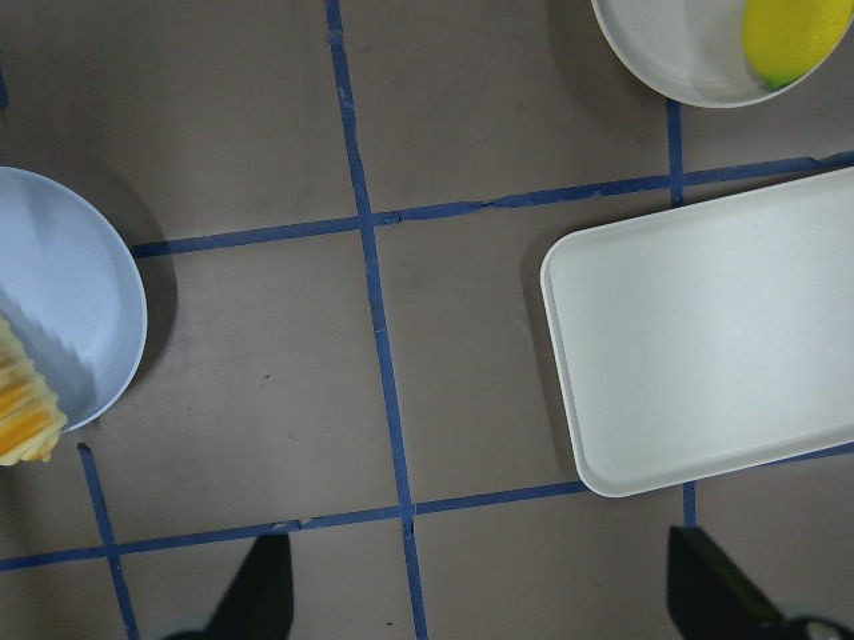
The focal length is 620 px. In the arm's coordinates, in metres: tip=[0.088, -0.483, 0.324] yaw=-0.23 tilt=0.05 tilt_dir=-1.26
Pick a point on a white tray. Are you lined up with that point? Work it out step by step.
White tray: pixel (701, 319)
Spot straight below the gripper: (434, 335)
Offset right in the image: about 0.213 m
Offset up in the image: about 0.009 m
Image right, in the arm's axes = (cos(yaw), sin(yaw)) = (cos(-0.23), sin(-0.23)) = (0.974, -0.228)
Image up, in the arm's axes = (-sin(yaw), cos(yaw)) = (0.228, 0.974)
Move = offset right * image right + offset up * image up = 0.213 * (0.974, -0.228) + 0.009 * (0.228, 0.974) = (0.210, -0.040) m
Target = tip + move = (0.088, -0.483) + (0.210, -0.040) = (0.298, -0.523) m
Distance to move = sqrt(0.210^2 + (-0.040)^2) = 0.214 m
Lined up (within 0.02 m)? 0.214 >= 0.02, so no
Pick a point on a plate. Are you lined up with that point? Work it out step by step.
Plate: pixel (72, 296)
Spot straight below the gripper: (434, 335)
Offset right in the image: about -0.274 m
Offset up in the image: about 0.038 m
Image right, in the arm's axes = (cos(yaw), sin(yaw)) = (cos(-0.23), sin(-0.23)) = (0.974, -0.228)
Image up, in the arm's axes = (-sin(yaw), cos(yaw)) = (0.228, 0.974)
Move = offset right * image right + offset up * image up = -0.274 * (0.974, -0.228) + 0.038 * (0.228, 0.974) = (-0.258, 0.099) m
Target = tip + move = (0.088, -0.483) + (-0.258, 0.099) = (-0.170, -0.384) m
Distance to move = sqrt((-0.258)^2 + 0.099^2) = 0.276 m
Lined up (within 0.02 m)? 0.276 >= 0.02, so no
